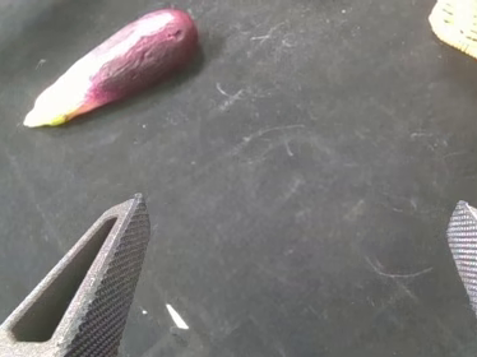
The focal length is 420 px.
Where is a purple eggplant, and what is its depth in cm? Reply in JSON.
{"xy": [152, 46], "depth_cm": 32.0}
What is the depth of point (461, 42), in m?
0.278
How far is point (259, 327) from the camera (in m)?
0.250
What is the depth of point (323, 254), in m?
0.257
